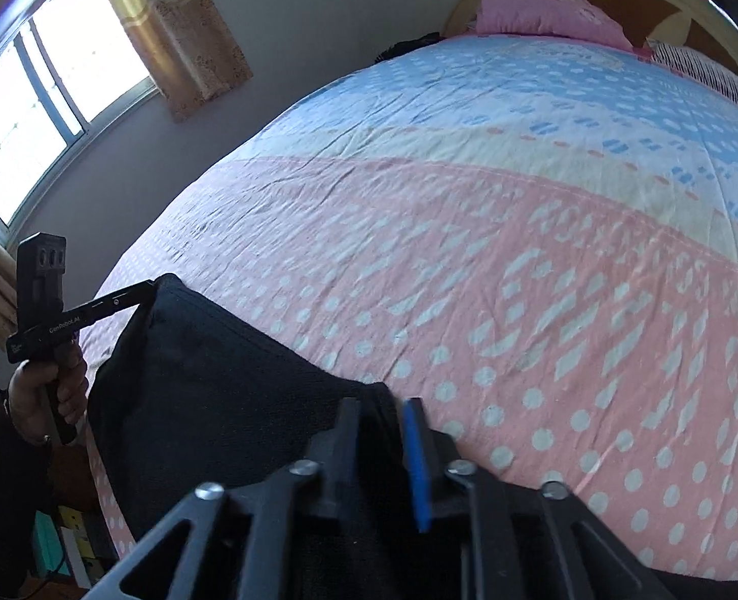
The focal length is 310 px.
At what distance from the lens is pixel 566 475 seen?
0.095 meters

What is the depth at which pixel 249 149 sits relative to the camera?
490 millimetres

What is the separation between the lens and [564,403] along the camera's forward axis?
0.114 metres

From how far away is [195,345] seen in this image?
0.185 meters

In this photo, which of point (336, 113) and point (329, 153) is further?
point (336, 113)

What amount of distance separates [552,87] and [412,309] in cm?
44.6

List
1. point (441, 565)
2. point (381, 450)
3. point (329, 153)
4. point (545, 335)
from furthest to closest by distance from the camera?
point (329, 153) > point (545, 335) > point (381, 450) > point (441, 565)

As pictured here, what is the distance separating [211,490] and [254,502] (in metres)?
0.012

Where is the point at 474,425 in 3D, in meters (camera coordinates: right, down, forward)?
(0.047, 0.055, 0.123)

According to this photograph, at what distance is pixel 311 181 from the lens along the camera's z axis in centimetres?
31.1

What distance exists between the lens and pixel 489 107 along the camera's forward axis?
0.309m

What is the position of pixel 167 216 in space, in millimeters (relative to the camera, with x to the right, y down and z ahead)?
(-355, -154, 454)

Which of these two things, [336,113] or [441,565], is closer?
[441,565]

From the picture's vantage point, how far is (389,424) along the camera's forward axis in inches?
4.83

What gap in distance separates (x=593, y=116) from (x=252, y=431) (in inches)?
17.41

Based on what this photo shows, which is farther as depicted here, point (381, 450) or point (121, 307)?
point (121, 307)

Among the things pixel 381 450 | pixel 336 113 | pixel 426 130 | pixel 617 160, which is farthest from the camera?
pixel 336 113

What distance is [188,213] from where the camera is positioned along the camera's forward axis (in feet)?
1.322

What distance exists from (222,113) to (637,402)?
4.921 feet

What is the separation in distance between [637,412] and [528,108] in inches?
13.76

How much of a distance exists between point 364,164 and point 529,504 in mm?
310

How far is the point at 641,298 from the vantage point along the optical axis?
4.95 inches

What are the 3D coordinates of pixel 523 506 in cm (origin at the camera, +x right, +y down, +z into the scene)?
(3.7, 4.9, 5.6)
